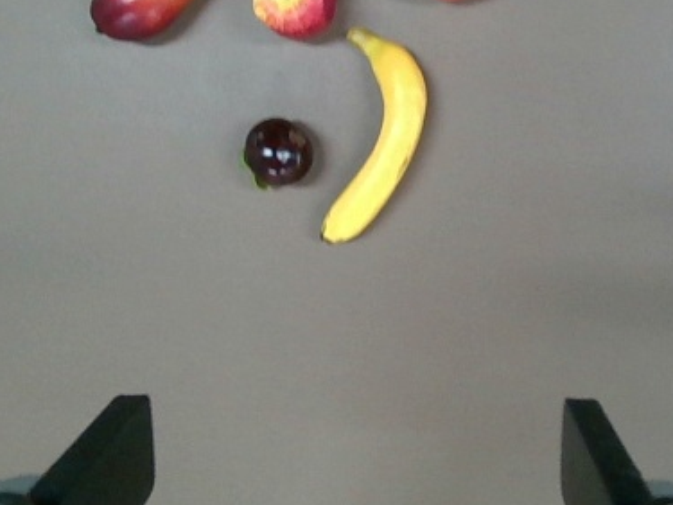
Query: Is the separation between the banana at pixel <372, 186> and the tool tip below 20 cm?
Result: no
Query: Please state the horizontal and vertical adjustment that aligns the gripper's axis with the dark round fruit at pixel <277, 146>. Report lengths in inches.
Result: left: 4 / up: 2
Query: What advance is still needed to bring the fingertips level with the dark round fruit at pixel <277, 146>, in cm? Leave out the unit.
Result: 43
